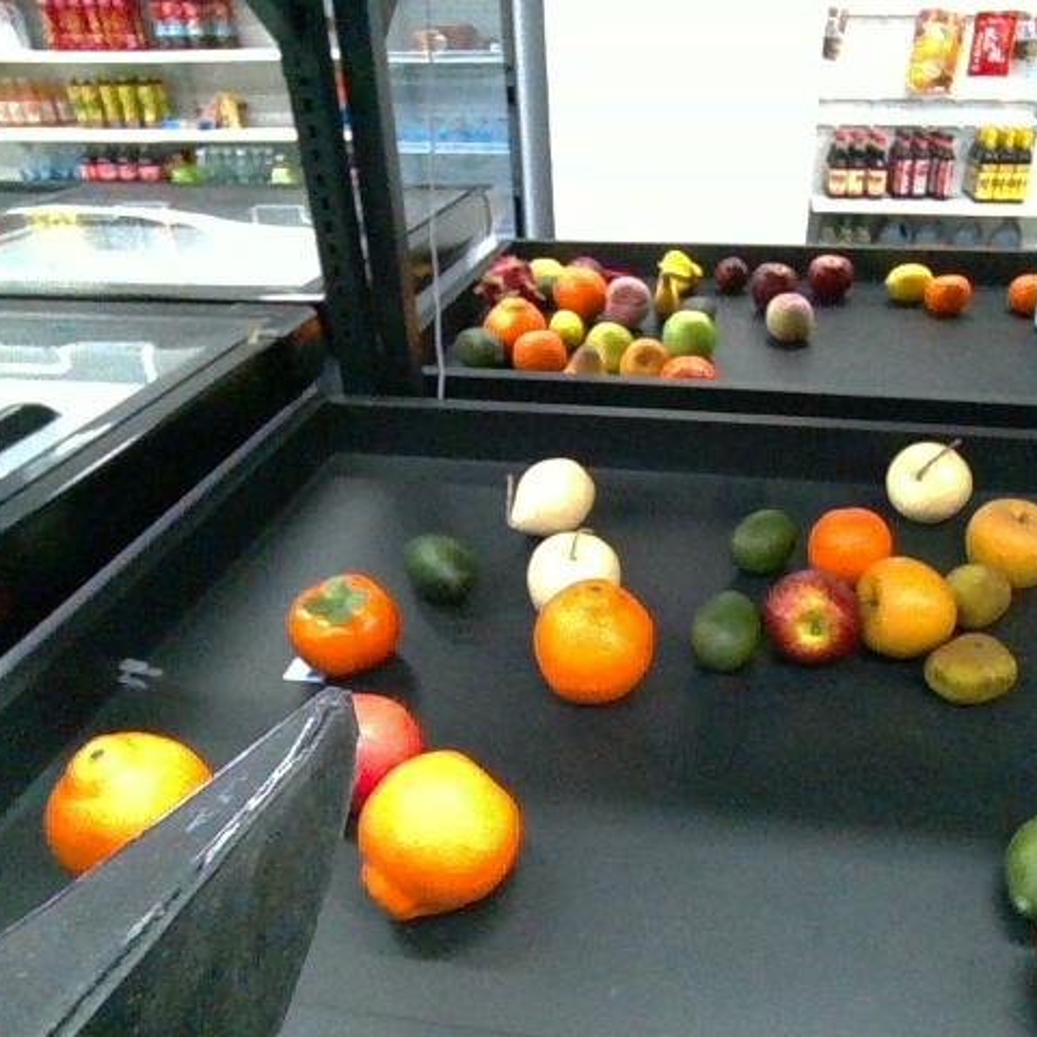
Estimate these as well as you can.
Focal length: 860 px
### gripper aperture needed for the likeliest lemon located at 908,608? A rough figure will do.
8 cm

### Which is nearest the camera out of the red apple located at 813,616 and the shelf located at 802,867?
The shelf

### Is the red apple located at 813,616 small enough across to fit a 20 cm opening? (Y/N)
Y

